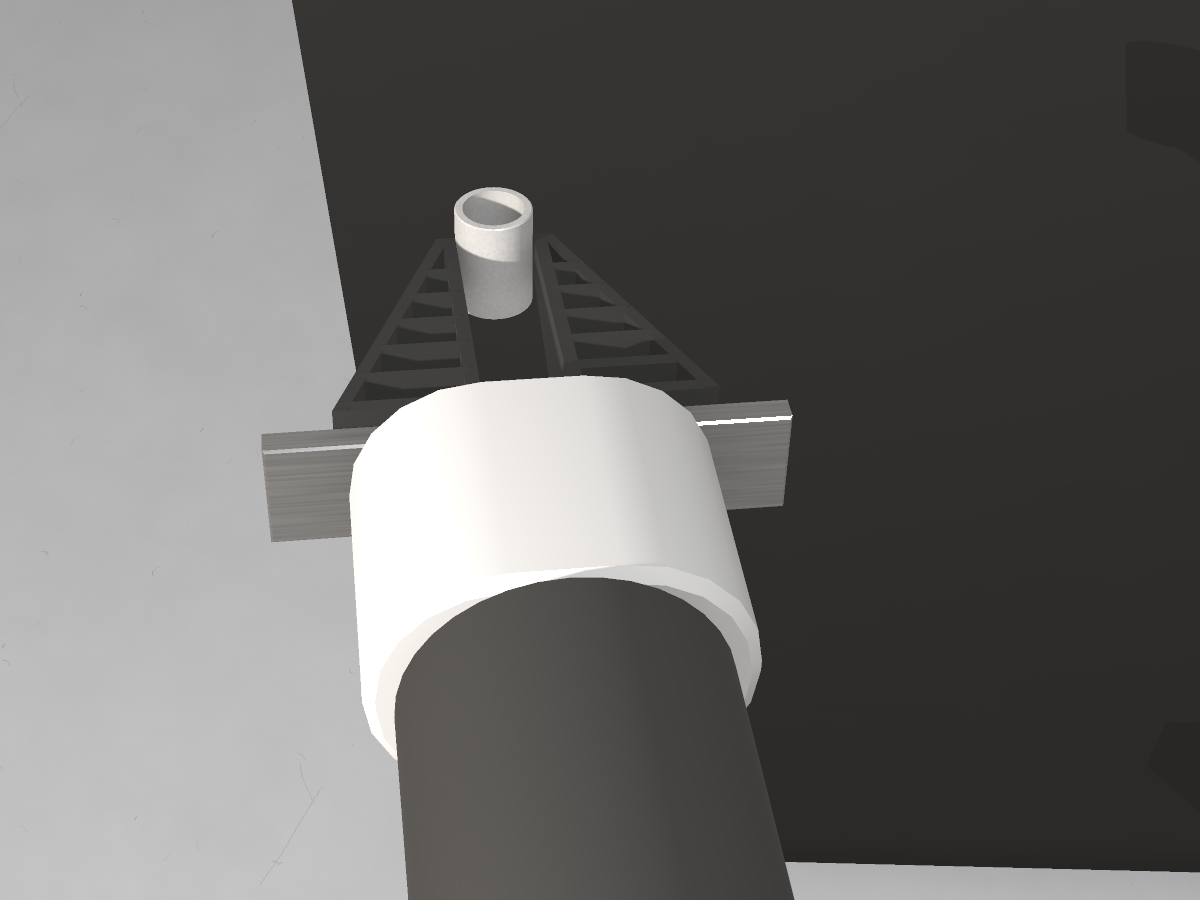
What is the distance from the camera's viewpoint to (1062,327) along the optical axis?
2.687ft

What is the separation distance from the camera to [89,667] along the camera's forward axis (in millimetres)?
1324

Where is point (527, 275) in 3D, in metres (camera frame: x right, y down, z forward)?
(-0.016, -0.039, 0.467)

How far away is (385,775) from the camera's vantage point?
1.280 metres

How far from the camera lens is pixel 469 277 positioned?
18.26 inches

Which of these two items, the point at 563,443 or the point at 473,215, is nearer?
the point at 563,443

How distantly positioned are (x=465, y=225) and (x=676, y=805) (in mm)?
182

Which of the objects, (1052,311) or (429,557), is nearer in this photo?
(429,557)

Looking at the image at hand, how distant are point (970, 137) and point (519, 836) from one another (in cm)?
47.8

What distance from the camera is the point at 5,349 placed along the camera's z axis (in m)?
1.469

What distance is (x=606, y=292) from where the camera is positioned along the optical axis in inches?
17.39

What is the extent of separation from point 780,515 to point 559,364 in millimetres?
520

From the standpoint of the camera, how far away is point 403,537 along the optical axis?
1.198ft

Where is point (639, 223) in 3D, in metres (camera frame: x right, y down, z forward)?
(0.015, -0.084, 0.776)

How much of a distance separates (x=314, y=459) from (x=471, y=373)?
0.036 m

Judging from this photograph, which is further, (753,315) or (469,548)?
(753,315)

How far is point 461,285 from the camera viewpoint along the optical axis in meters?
0.444
